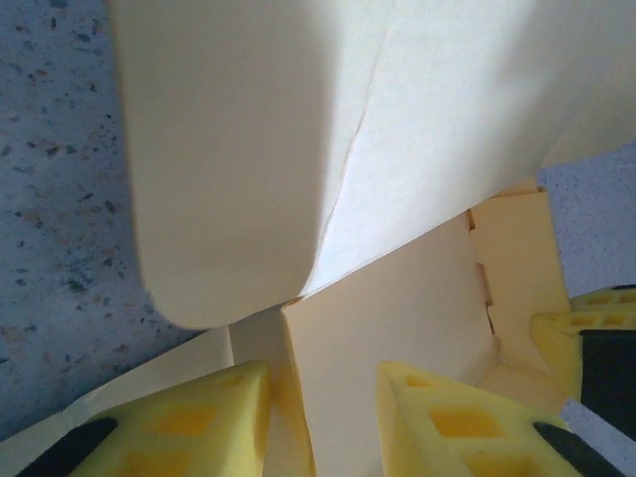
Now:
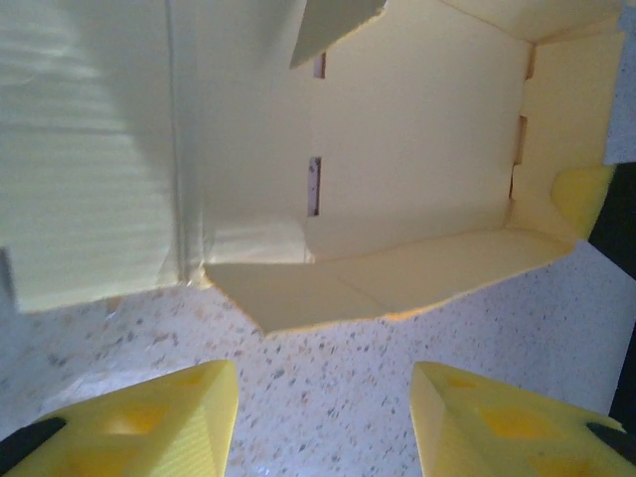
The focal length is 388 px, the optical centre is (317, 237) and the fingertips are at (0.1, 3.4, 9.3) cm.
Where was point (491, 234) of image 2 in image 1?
[489, 377]
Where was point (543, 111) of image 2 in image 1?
[495, 257]
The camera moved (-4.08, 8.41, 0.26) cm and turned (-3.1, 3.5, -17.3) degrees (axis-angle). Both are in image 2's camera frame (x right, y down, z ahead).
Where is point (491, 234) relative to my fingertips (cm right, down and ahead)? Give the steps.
Match in image 1: (489, 377)
Lens distortion: small
With the camera's turn undone = (489, 377) rotated by (3.1, -3.5, 17.3) degrees = (415, 390)
Disparity in y = 390 - 234 = 156 px
Pixels from centre = 390 - 237 = 153 px
Depth = (focal length * move down - pixels from centre * move ahead) / disparity = (388 * 8.41 - 153 * 0.26) / 156 = (3263.08 - 39.78) / 156 = 3223.3 / 156 = 20.7 cm
Right of the camera = (x - centre x) * depth / focal length = (491 - 317) * 20.7 / 388 = 9.3 cm
Down from the camera = (y - centre y) * depth / focal length = (234 - 237) * 20.7 / 388 = -0.2 cm
Offset = (right, down, depth) - fingertips = (9.3, -0.2, 20.7) - (0.1, 3.4, 9.3) = (9.2, -3.6, 11.4) cm
Would closing now pinch that exact spot? no
